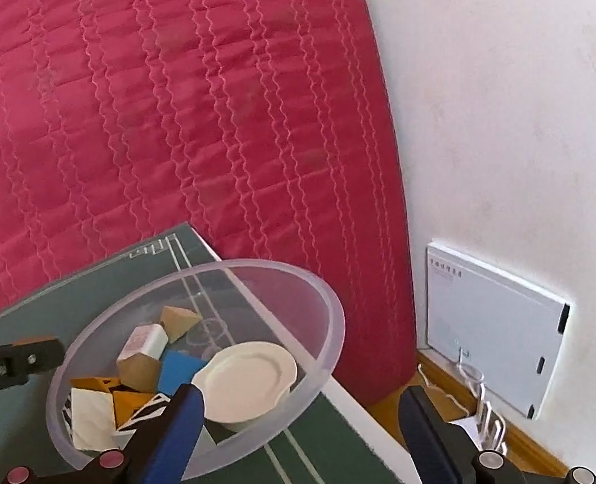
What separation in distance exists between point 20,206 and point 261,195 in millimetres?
464

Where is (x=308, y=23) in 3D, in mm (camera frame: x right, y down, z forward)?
(22, -463, 625)

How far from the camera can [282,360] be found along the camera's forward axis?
0.650ft

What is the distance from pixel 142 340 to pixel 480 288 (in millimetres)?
691

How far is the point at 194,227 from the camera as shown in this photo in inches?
24.78

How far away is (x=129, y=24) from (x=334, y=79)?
424mm

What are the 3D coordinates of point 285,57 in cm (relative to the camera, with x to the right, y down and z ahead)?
(-2.4, -37.2, 62.6)

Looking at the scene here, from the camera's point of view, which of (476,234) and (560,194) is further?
(476,234)

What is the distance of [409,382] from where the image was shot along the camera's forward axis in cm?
100.9

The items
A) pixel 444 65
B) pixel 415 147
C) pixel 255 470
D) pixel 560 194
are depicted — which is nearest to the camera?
pixel 255 470

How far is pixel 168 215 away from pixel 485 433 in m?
0.902

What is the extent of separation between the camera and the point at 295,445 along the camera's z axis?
163 millimetres

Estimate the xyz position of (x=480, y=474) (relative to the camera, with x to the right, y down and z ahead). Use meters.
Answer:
(0.044, 0.053, 0.060)

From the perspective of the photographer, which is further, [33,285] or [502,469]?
[33,285]

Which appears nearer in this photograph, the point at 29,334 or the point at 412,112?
the point at 29,334

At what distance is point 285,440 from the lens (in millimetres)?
167

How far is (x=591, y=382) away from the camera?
0.462 metres

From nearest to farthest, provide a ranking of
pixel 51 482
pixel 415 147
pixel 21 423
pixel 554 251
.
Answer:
pixel 51 482 < pixel 21 423 < pixel 554 251 < pixel 415 147

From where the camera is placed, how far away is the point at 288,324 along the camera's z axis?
26.8 cm

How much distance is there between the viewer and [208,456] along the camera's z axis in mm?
128

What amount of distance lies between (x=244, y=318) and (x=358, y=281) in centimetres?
56.4

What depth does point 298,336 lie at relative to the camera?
0.827 feet

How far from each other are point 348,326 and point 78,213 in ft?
2.159
